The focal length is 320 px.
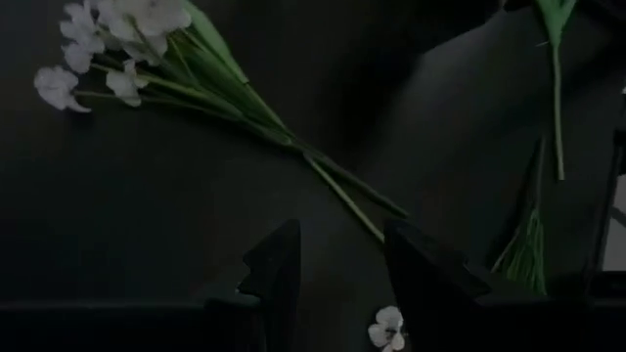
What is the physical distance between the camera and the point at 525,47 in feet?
1.375

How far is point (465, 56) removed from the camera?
0.380 meters

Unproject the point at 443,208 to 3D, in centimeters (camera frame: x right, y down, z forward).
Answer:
(12.0, 2.8, 29.4)

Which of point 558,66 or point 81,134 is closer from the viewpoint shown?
point 81,134

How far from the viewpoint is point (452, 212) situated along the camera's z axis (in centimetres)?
29.4

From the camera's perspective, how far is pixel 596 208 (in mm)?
346

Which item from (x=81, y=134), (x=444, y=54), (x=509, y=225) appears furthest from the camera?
(x=444, y=54)

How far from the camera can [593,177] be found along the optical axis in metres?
0.363

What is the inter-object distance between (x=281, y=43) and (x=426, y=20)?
14.3 cm

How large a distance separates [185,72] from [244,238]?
0.143 m

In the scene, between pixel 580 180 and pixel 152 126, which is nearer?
pixel 152 126

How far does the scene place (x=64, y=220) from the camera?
0.212 metres

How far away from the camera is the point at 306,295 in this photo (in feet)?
0.770

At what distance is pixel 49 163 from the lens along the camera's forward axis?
0.222m

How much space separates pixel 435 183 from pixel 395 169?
4.3 cm

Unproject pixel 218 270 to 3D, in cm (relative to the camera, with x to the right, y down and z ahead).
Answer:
(-6.9, 6.6, 22.6)

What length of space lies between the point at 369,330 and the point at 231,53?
26.7 centimetres
